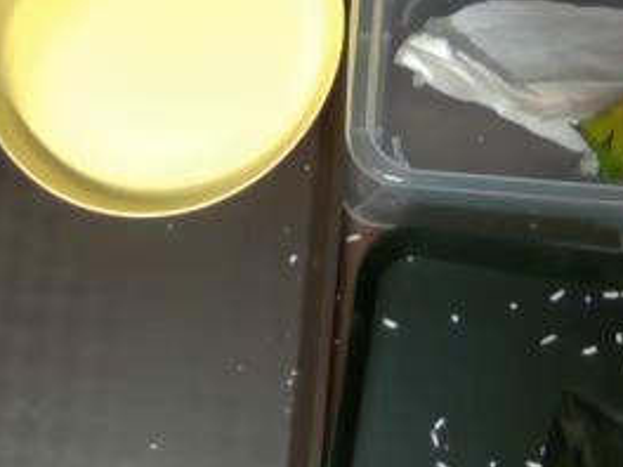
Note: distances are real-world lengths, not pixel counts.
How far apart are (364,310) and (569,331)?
85 millimetres

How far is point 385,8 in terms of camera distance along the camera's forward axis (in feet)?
1.161

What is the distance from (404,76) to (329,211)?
71 millimetres

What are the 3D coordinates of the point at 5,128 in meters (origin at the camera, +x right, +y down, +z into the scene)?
(-0.153, -0.052, 0.364)

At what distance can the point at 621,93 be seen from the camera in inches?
13.42

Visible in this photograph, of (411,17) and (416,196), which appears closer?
(416,196)

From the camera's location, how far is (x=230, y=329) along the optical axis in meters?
0.361

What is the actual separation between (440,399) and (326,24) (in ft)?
0.579

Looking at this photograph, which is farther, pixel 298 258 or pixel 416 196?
pixel 298 258

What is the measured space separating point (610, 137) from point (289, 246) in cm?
13.9

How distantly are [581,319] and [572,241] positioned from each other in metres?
0.033

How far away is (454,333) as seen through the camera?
0.357 m

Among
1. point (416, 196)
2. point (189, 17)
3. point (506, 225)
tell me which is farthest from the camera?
point (189, 17)

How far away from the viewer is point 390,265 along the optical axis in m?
0.362

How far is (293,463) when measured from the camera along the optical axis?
13.81 inches

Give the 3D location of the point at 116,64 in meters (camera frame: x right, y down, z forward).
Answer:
(-0.099, -0.086, 0.378)

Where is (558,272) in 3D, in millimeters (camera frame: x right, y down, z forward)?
(103, 16, 358)

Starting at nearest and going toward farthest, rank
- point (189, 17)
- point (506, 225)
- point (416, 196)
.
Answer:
point (416, 196), point (506, 225), point (189, 17)

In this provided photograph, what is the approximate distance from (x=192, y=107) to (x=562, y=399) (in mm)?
206

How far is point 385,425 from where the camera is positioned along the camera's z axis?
353mm

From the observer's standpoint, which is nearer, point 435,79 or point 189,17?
point 435,79

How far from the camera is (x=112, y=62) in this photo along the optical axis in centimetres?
37.8

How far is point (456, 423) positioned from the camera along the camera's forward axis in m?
0.352
